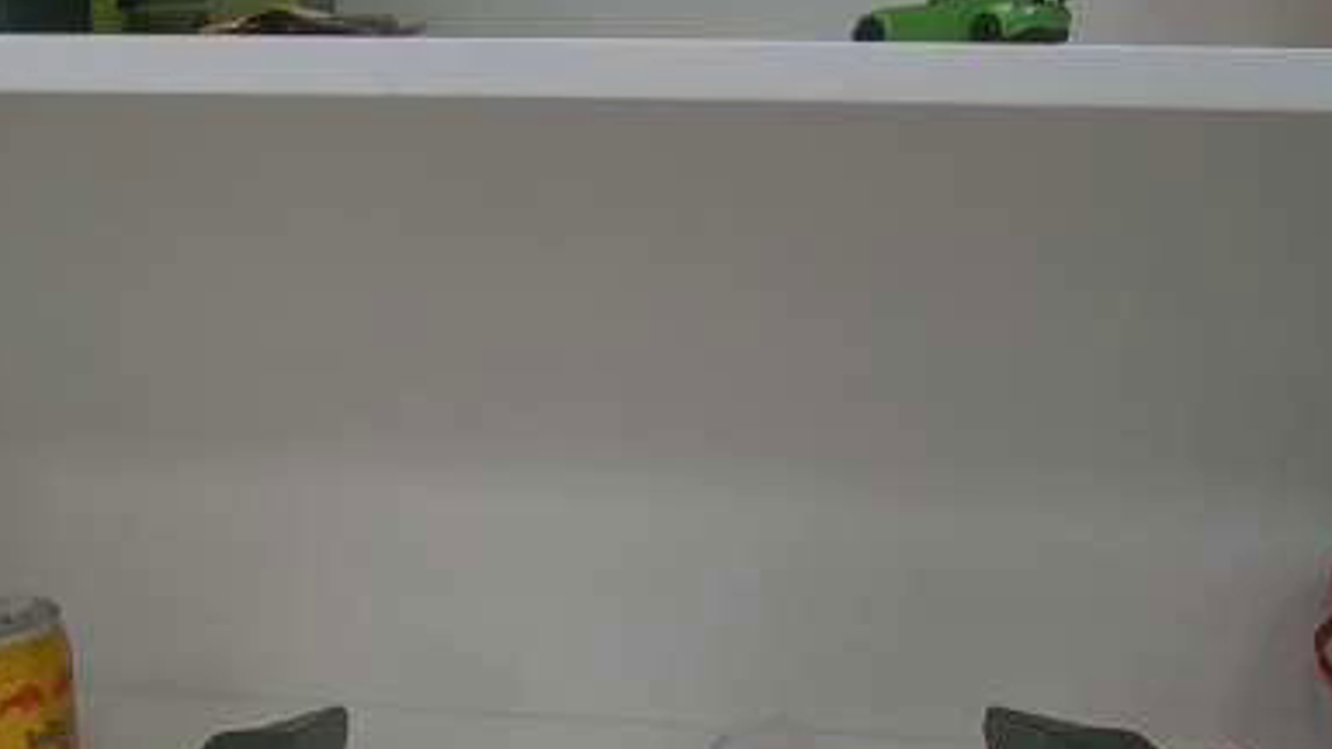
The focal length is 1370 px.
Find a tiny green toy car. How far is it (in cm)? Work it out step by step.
Location: (969, 15)
Endpoints: (865, 13), (1073, 13)
Span in pixels = 1073 − 865 = 208 px
True span ≈ 7.6 cm
Depth = focal length × true span ÷ span in pixels = 1370 × 7.6 ÷ 208 = 50.1 cm
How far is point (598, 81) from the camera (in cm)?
42.6
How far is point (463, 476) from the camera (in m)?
0.715
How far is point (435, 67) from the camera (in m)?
0.431
